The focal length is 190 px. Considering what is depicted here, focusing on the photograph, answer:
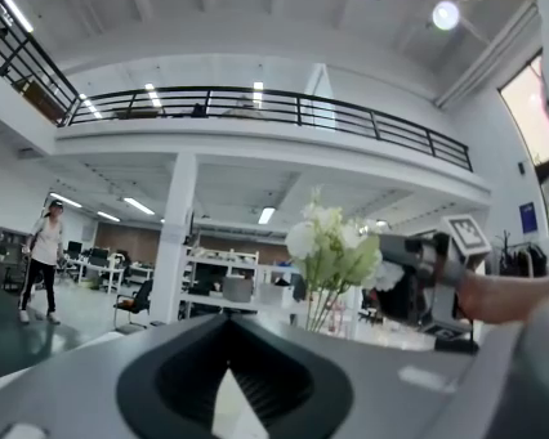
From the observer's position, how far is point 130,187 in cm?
358.4

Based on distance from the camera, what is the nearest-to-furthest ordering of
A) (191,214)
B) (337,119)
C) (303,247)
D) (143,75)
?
(303,247) → (191,214) → (337,119) → (143,75)

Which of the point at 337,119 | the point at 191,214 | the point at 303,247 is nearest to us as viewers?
the point at 303,247

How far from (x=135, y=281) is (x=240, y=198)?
4350 millimetres

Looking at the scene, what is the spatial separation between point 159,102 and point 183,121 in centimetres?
135.1

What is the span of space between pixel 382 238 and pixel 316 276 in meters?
0.100

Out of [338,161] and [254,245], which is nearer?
[338,161]

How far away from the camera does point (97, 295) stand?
11.574 feet

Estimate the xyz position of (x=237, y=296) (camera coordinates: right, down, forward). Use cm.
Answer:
(-37.3, 84.1, 199.0)

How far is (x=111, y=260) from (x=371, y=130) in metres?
6.811

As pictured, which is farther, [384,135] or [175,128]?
[384,135]

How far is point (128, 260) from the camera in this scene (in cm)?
486.8

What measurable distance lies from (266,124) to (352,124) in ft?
5.107

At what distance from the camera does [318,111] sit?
124.07 inches

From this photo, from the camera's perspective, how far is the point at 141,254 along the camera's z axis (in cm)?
498.9

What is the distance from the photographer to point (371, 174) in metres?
2.603

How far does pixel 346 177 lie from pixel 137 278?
6226 millimetres

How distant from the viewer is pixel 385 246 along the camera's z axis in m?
0.240

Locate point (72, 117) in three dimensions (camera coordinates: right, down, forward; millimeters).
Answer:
(-3387, -1902, 2025)

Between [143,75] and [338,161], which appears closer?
[338,161]

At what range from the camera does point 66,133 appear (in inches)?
69.37

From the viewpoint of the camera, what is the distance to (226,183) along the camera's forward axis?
357.2 centimetres

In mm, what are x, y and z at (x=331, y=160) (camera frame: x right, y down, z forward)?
(746, -750, 2493)
